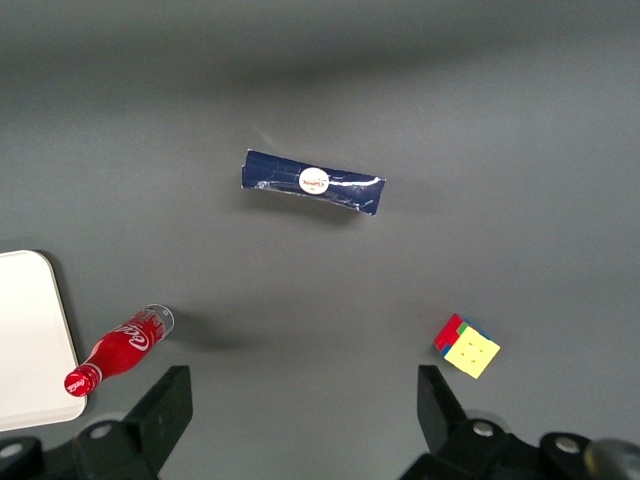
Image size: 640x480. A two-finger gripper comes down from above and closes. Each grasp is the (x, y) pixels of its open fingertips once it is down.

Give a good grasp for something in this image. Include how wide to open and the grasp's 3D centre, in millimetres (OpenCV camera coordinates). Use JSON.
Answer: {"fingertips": [[307, 206], [318, 157]], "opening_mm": 57, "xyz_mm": [-14, -68, 447]}

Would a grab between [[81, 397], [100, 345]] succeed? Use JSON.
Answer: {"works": true}

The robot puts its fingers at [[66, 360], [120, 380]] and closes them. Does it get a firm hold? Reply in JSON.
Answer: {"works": true}

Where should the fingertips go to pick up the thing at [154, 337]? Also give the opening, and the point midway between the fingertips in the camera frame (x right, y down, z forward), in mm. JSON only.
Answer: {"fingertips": [[68, 358], [118, 383]], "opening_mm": 60, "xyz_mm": [-254, 144, 420]}

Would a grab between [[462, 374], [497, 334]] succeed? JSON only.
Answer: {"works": true}

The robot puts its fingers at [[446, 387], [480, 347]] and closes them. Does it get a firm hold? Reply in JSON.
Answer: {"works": false, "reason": "finger_hits_object"}

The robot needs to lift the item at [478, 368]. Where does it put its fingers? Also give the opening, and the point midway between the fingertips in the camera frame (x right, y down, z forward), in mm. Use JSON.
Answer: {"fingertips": [[441, 364], [486, 323]], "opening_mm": 88, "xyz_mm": [201, 149, 555]}

